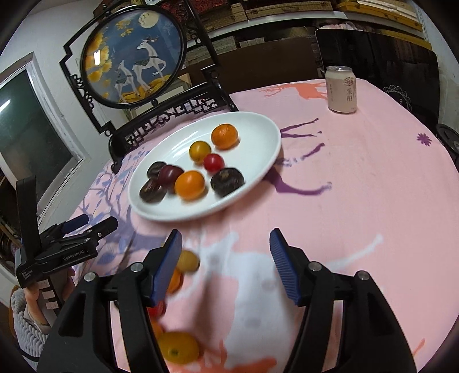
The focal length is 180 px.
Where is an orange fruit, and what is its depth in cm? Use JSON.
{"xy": [225, 135], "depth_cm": 27.3}
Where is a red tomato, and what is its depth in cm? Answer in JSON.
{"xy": [212, 162], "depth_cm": 23.7}
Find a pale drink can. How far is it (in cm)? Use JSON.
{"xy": [340, 78], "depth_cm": 22.4}
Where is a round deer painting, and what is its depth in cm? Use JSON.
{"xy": [132, 54], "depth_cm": 31.0}
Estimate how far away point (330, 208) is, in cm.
16.2
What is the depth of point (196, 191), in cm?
21.6
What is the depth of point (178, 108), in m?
0.446
